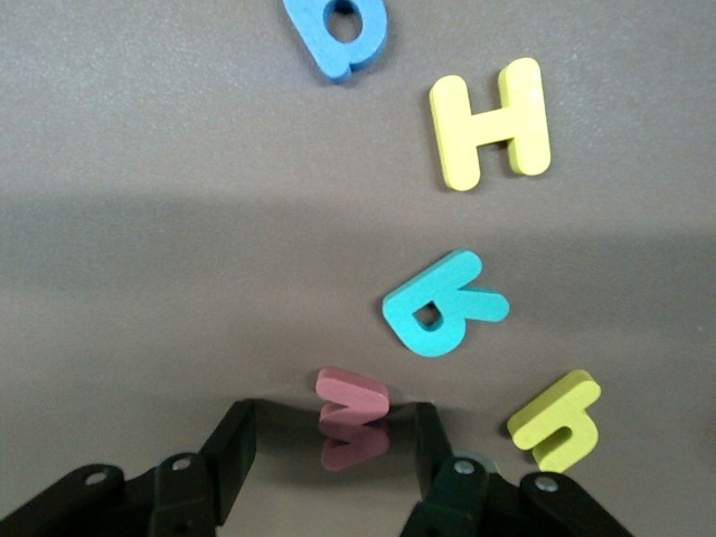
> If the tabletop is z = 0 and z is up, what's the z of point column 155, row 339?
0.0 in
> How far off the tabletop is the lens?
5.4 in
